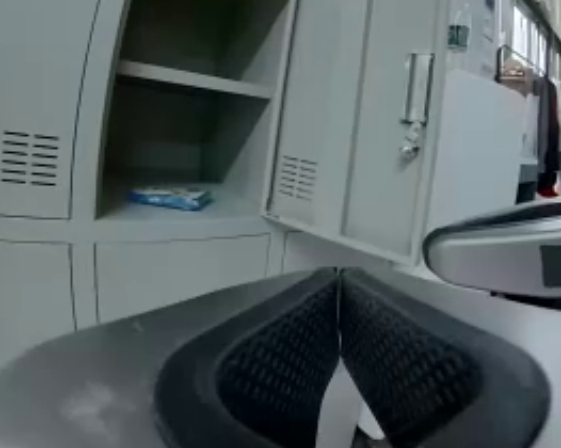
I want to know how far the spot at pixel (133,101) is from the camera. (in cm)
72.1 cm
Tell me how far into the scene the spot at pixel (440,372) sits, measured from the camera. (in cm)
6.8 cm
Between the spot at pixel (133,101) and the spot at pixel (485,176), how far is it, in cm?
91.9 cm
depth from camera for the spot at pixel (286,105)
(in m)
0.483 m
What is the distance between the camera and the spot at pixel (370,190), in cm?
41.3 cm
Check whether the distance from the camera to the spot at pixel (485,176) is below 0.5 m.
nope
